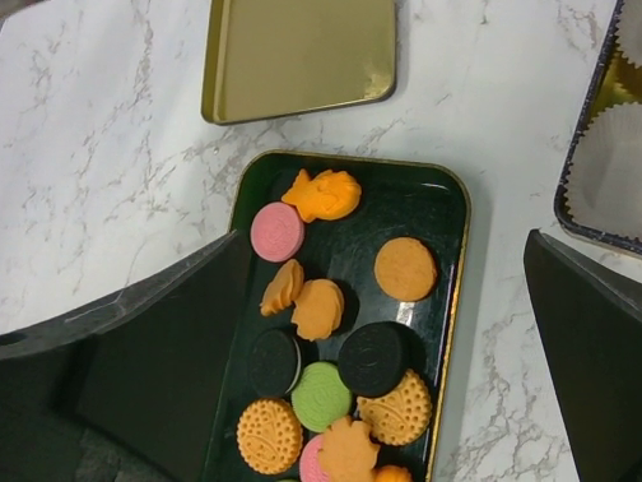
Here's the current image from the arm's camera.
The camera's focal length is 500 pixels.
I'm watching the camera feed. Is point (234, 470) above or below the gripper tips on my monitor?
below
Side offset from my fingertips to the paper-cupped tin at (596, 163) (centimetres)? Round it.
12 to the right
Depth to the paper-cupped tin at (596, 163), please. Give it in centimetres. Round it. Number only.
28
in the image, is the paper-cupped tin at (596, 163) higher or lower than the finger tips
higher
